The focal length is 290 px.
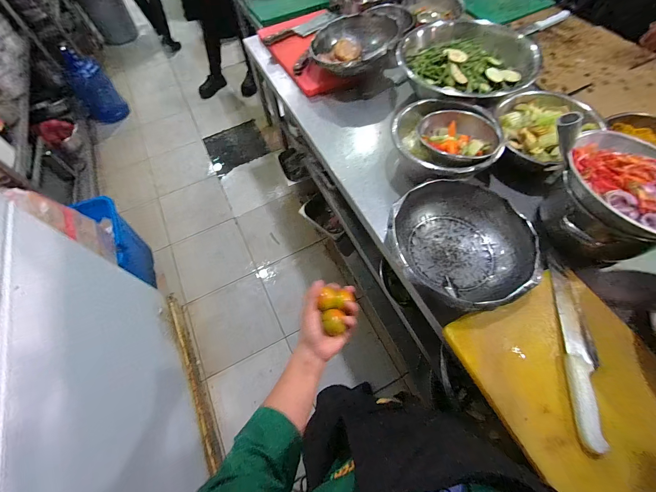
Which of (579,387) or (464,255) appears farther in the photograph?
(464,255)

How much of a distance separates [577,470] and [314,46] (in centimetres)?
121.4

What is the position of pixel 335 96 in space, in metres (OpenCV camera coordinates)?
(0.025, -0.511, 0.977)

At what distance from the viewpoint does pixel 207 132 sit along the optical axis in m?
2.237

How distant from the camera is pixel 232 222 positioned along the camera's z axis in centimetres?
175.4

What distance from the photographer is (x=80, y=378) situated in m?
0.710

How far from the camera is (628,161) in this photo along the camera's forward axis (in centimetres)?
55.7

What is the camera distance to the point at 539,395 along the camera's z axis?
485 millimetres

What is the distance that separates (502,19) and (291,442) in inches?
62.08

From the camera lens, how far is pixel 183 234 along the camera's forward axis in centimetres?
174.8

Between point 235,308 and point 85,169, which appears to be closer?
point 235,308

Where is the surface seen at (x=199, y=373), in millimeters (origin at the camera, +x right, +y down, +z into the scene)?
(-598, 591, 1325)

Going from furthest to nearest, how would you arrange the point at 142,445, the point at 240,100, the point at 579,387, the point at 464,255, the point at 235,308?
the point at 240,100 > the point at 235,308 > the point at 142,445 > the point at 464,255 > the point at 579,387

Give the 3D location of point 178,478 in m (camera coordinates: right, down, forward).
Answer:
(-0.449, 0.699, 0.859)

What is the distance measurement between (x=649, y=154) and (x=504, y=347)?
0.514 metres

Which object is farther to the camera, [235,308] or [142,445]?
[235,308]

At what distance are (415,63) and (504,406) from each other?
0.914 metres

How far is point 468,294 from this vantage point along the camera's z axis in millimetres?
584

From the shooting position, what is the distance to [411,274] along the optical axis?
0.529 m

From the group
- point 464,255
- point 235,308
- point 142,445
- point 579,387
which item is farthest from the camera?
point 235,308

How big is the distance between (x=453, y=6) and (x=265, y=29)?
0.736 metres

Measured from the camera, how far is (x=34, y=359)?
61.3cm

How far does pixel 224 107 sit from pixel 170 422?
90.08 inches
